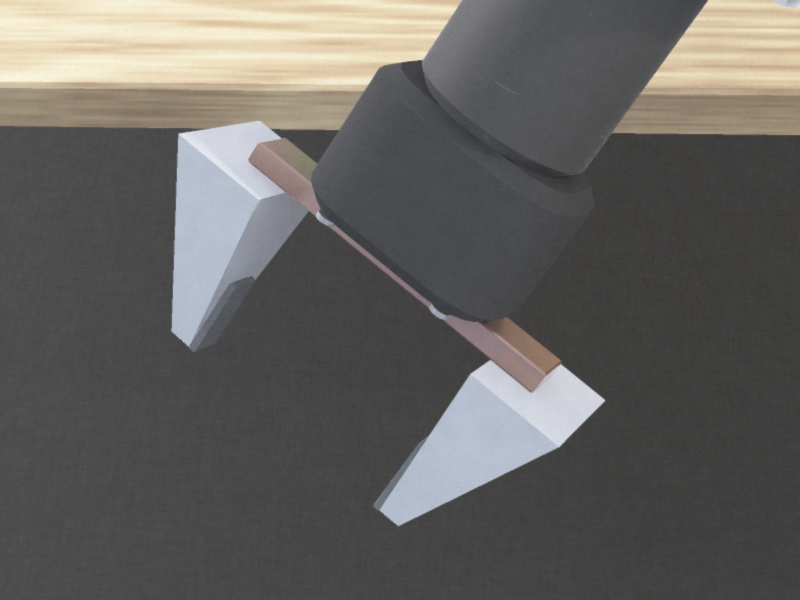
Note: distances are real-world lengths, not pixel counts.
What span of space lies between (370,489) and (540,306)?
244 millimetres

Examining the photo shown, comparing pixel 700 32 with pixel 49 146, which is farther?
pixel 49 146

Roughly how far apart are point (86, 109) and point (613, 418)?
0.766 meters

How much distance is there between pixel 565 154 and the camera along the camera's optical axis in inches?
12.43

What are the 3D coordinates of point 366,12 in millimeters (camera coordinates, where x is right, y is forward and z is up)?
(-15, 640, 126)

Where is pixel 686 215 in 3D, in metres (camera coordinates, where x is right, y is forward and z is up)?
(0.279, 1.420, 0.082)

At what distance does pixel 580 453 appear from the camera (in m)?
1.286

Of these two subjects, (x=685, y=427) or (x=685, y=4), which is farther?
(x=685, y=427)

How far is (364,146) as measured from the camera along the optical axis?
0.323 metres

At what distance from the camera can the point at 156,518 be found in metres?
1.271

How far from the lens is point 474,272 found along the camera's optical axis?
0.320 m

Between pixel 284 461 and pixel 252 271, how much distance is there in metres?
0.940

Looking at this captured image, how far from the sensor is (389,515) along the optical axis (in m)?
0.355

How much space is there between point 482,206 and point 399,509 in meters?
0.082

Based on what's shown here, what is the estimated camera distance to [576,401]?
346 mm

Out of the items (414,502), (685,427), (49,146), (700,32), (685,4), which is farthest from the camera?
(49,146)

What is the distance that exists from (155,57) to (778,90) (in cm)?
26.4

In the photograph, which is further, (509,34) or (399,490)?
(399,490)

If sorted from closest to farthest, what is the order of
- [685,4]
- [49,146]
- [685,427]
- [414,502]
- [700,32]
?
[685,4], [414,502], [700,32], [685,427], [49,146]

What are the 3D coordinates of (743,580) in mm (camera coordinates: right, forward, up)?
(286, 1215, -233)

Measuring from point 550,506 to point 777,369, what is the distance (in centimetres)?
24.9

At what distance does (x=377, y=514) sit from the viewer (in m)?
1.263

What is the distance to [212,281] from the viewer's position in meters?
0.355
